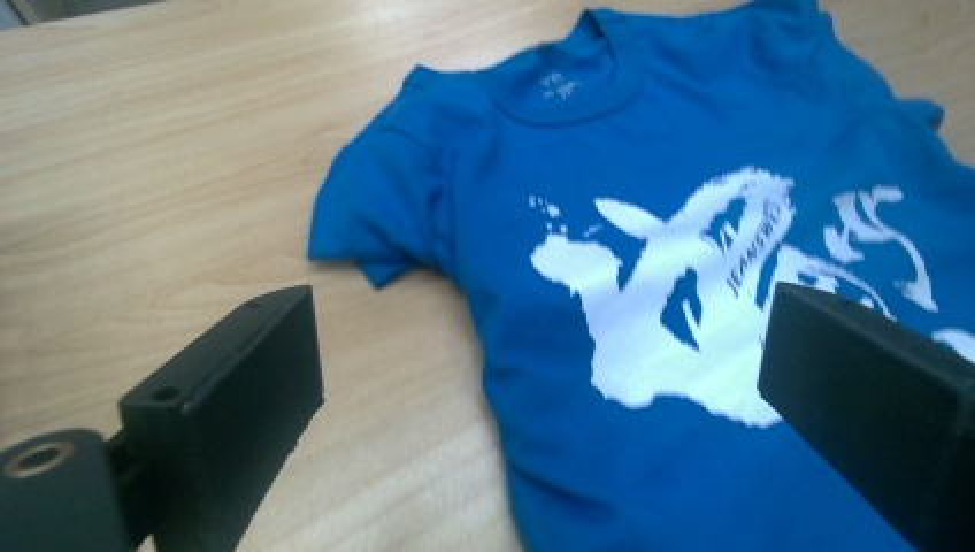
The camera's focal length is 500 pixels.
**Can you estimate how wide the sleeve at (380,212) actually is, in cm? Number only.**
5.5

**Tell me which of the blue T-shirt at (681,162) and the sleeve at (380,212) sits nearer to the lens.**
sleeve

